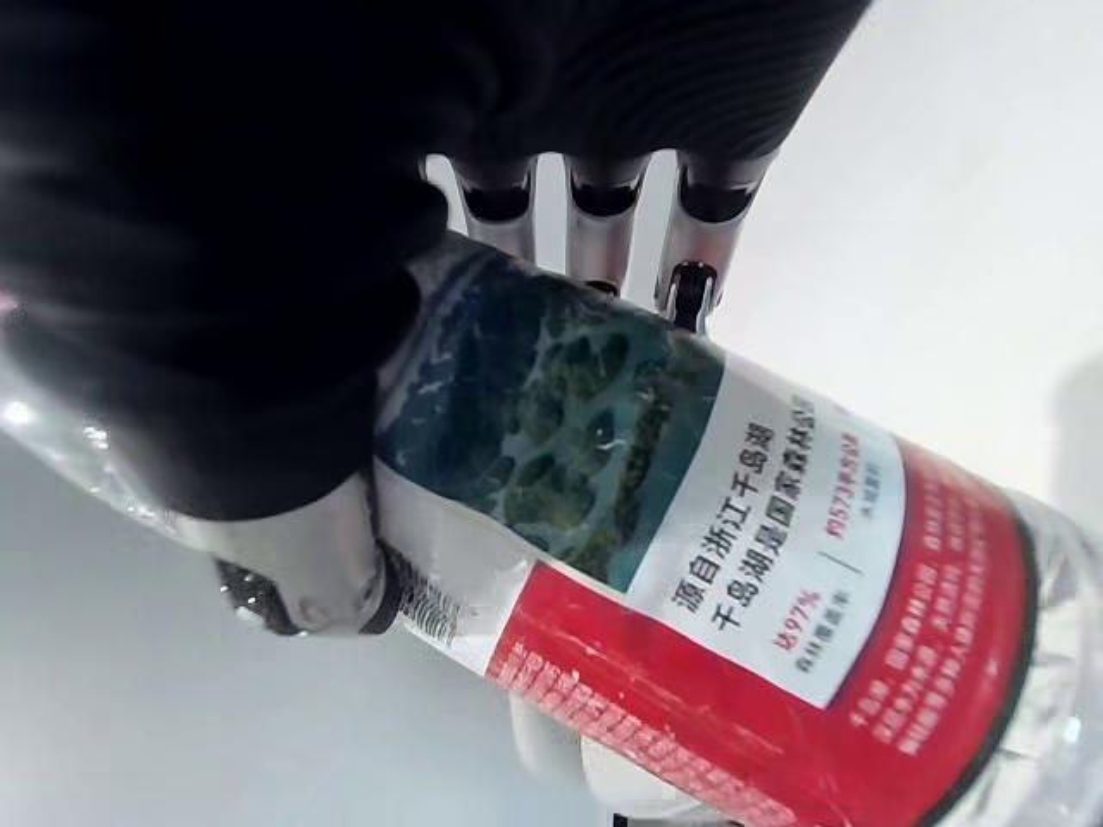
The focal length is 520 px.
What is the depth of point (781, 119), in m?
0.07
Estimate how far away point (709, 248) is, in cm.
11.8
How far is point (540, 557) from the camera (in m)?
0.07
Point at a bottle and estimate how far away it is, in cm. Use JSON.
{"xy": [805, 621], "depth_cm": 6.9}
